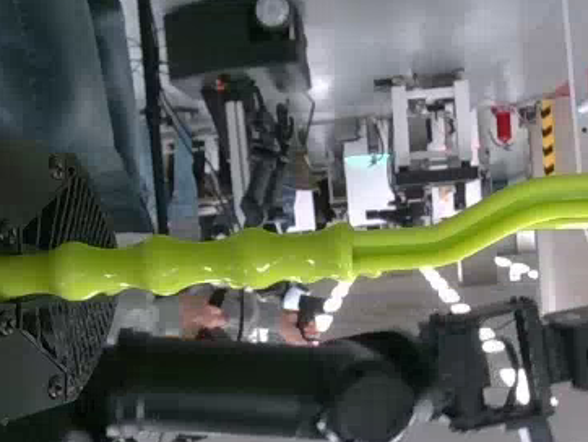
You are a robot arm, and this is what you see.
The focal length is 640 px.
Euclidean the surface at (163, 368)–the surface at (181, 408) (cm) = 3.4
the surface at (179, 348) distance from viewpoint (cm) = 49.8
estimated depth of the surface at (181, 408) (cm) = 47.8
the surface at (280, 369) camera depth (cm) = 48.8
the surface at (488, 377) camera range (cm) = 50.1
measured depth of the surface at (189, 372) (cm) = 48.4
